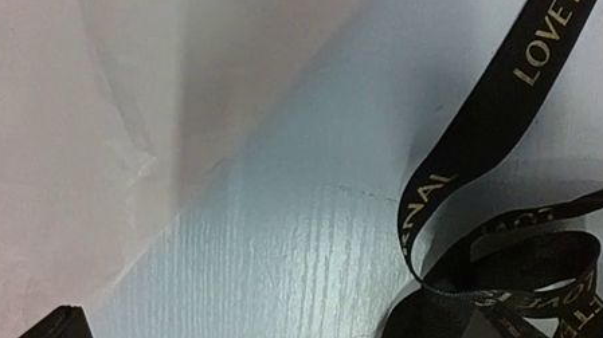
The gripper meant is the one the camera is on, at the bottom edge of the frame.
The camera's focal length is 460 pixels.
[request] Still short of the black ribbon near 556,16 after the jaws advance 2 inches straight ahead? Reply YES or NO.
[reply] YES
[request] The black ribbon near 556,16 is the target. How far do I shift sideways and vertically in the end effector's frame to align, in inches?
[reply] 4.1 inches right, 2.0 inches up
